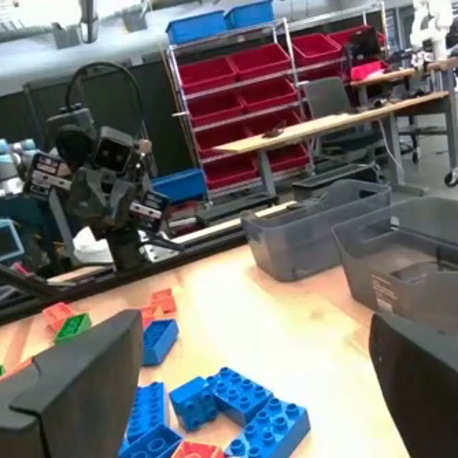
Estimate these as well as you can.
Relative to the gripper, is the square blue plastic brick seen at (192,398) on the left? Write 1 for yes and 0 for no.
1
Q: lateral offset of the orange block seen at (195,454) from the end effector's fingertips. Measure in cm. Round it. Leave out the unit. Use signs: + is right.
-3
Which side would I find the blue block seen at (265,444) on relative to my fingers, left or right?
right
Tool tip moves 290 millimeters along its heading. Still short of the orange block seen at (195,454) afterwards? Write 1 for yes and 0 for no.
0
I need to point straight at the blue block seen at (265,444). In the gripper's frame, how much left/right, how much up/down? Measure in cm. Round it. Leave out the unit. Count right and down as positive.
2, 18
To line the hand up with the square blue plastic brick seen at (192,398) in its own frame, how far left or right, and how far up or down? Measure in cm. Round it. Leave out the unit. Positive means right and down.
-3, 19
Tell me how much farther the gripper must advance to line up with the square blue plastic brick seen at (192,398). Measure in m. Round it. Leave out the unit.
0.20
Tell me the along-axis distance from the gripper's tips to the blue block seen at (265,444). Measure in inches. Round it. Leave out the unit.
6
